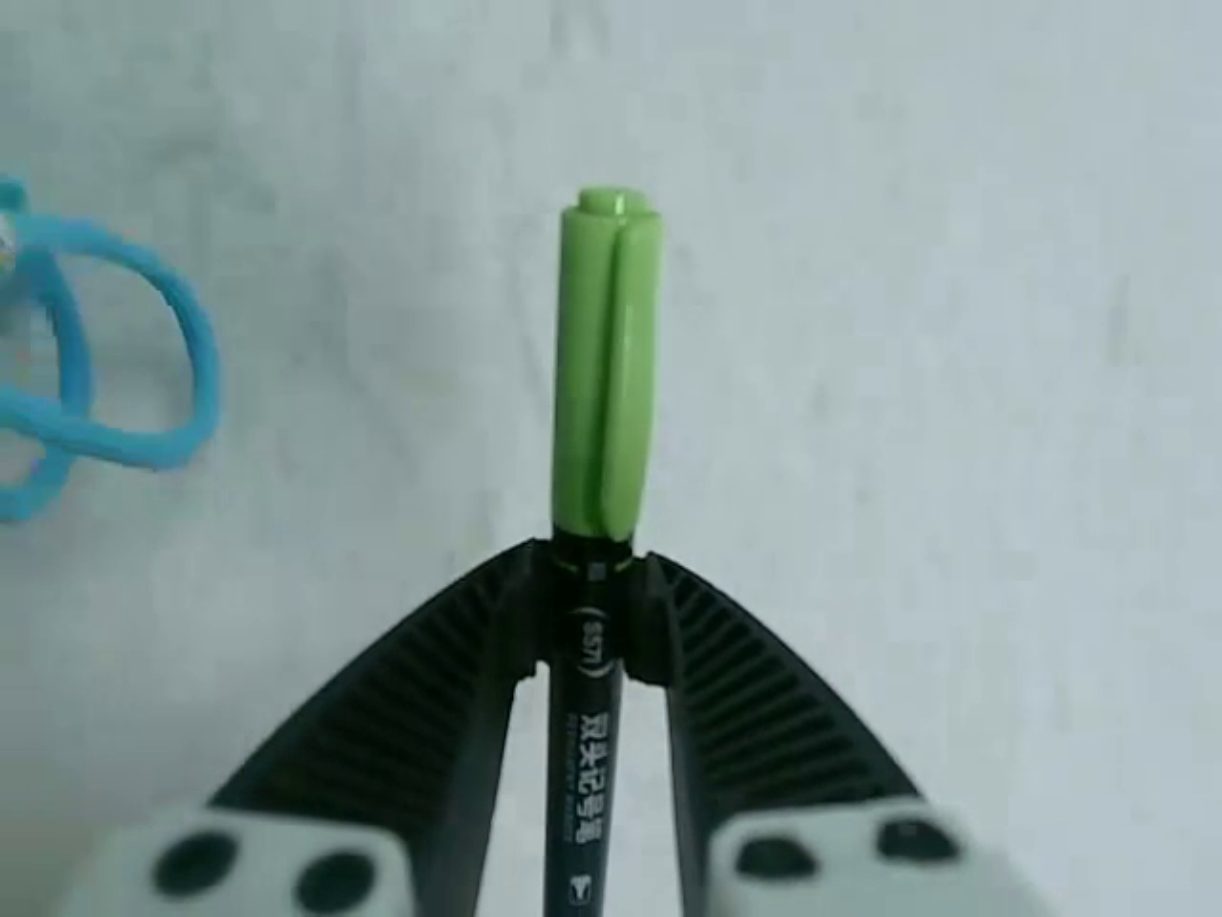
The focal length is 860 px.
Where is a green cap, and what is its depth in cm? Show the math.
Position in the image: (613, 230)
Edge pixels: (600, 535), (612, 187)
Size in the image = sqrt((612 - 600)^2 + (535 - 187)^2) = 348 px
True size: about 4.9 cm
Distance from the camera = focal length * true size / size in the image = 860 * 4.9 / 348 = 12.1 cm
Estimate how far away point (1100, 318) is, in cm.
20.9
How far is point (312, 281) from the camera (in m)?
0.21
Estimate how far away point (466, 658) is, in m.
0.11
